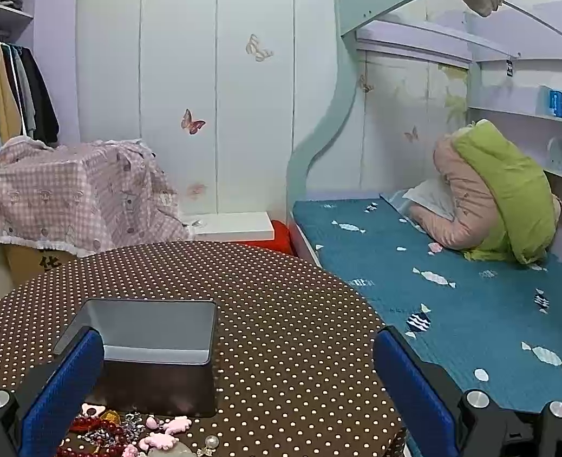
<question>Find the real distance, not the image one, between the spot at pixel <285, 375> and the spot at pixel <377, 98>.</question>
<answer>168.2 cm</answer>
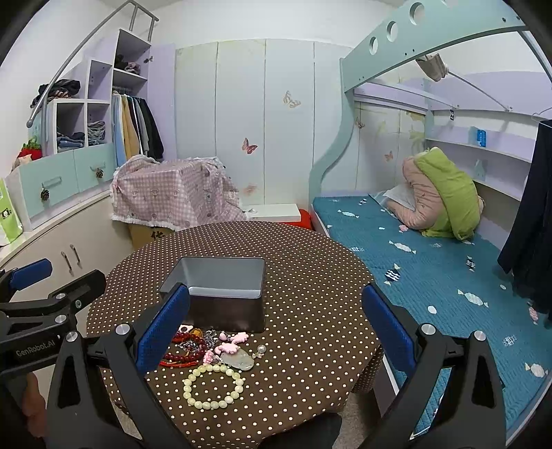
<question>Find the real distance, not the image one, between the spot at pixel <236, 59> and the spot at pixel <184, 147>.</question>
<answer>85.3 cm</answer>
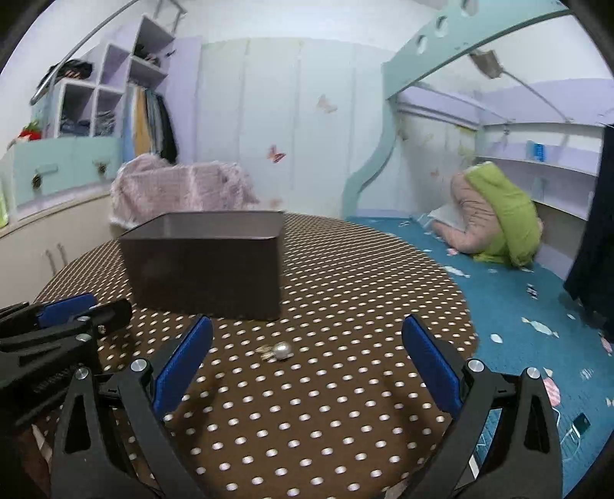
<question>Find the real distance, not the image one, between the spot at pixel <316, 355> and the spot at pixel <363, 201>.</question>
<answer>160.9 cm</answer>
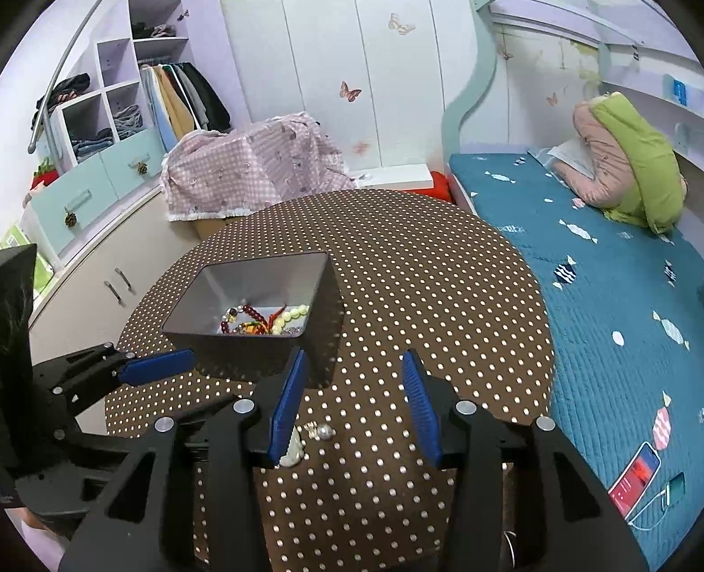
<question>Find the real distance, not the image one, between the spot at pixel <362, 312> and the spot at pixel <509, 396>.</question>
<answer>15.3 cm</answer>
